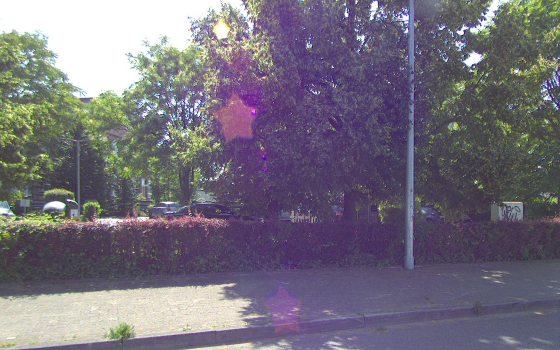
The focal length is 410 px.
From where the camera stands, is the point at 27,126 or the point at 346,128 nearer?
the point at 346,128

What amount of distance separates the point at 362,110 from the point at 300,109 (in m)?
1.48

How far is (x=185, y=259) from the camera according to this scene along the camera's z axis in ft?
24.8

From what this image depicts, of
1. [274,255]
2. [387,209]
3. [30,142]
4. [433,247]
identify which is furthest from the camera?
[30,142]

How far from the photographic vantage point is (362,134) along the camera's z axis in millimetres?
9126

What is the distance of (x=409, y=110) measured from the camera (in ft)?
30.2

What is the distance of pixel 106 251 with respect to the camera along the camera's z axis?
6.99 meters

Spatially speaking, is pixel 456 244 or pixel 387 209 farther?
pixel 387 209

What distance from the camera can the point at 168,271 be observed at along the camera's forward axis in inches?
293

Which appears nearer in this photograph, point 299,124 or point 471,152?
point 299,124

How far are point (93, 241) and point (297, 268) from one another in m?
3.89

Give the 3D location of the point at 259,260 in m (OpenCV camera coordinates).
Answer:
(-0.42, 1.66, 8.15)

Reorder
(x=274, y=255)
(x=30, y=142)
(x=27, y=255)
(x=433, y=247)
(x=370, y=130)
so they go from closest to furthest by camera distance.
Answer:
(x=27, y=255), (x=274, y=255), (x=370, y=130), (x=433, y=247), (x=30, y=142)

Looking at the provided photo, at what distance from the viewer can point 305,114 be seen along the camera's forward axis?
8.22m

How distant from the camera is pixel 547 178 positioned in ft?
61.6

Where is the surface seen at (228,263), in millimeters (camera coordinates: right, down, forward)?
(-1010, 1656, 7872)

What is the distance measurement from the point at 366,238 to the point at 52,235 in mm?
6294

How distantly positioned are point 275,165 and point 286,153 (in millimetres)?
493

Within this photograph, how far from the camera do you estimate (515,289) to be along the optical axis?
24.0 ft

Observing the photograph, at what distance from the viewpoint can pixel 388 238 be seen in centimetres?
924

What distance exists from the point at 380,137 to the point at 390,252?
252 cm

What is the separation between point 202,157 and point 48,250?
4751 millimetres

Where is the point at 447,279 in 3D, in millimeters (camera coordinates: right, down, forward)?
(3294, 1968, 7927)
